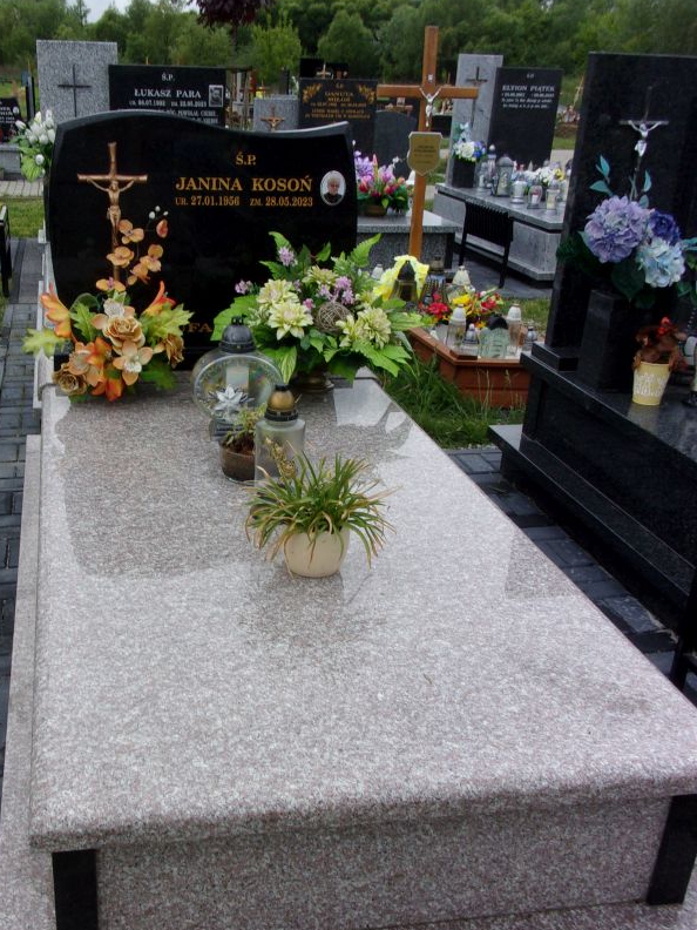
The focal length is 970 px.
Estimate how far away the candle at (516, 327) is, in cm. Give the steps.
Edges: (513, 305), (520, 348)
Real span ≈ 21.5 cm
Apparent span = √((520 − 513)² + (348 − 305)²) = 44 px
Depth = focal length × real span / apparent span = 970 × 21.5 / 44 = 474.0 cm
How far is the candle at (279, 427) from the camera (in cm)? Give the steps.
Edges: (277, 385), (277, 476)
Real span ≈ 22.6 cm
Apparent span = 476 − 385 = 91 px
Depth = focal length × real span / apparent span = 970 × 22.6 / 91 = 240.9 cm
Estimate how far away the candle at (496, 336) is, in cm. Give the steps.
Edges: (497, 314), (493, 358)
Real span ≈ 21.3 cm
Apparent span = √((497 − 493)² + (358 − 314)²) = 44 px
Depth = focal length × real span / apparent span = 970 × 21.3 / 44 = 469.6 cm
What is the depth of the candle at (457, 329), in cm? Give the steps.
Edges: (459, 305), (453, 347)
Real span ≈ 20.5 cm
Apparent span = √((459 − 453)² + (347 − 305)²) = 42 px
Depth = focal length × real span / apparent span = 970 × 20.5 / 42 = 473.5 cm
